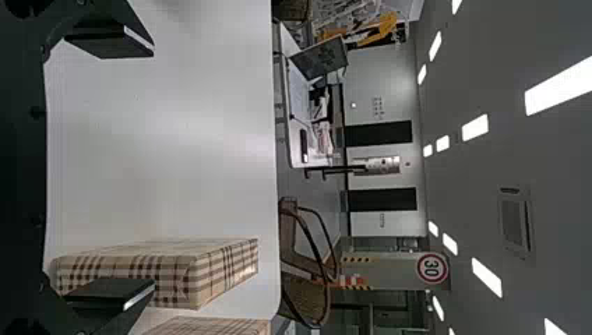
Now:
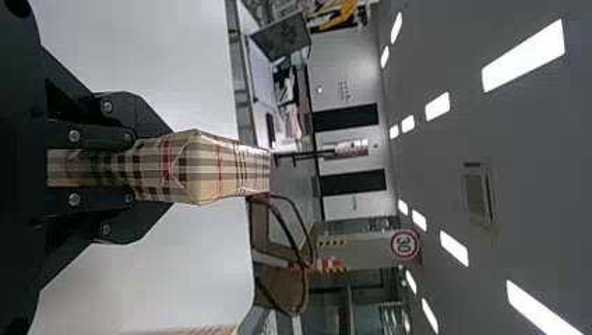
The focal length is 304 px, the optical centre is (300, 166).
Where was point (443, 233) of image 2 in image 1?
[475, 261]
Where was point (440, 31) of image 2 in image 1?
[481, 51]
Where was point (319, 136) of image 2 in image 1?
[350, 150]
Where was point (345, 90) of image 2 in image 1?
[379, 106]
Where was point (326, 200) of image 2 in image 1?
[353, 215]
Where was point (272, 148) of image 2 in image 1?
[304, 162]
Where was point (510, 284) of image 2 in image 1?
[548, 323]
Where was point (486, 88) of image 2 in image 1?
[529, 111]
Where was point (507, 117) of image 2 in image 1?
[551, 144]
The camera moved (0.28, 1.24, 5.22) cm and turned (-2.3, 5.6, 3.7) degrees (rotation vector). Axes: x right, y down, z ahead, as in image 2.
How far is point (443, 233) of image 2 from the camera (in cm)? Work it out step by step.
In image 1: (475, 261)
Lens distortion: small
Without the rotation = (475, 261) rotated by (2.3, -5.6, -3.7) degrees = (441, 234)
Shift in x = 441 - 443 = -2 px, too small to triangulate
Depth by eye: about 563.4 cm
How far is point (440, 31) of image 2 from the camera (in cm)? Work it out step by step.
In image 1: (481, 51)
Lens distortion: small
Without the rotation = (481, 51) rotated by (2.3, -5.6, -3.7) degrees = (438, 33)
Shift in x = 438 - 440 = -2 px, too small to triangulate
Depth by eye: about 468.8 cm
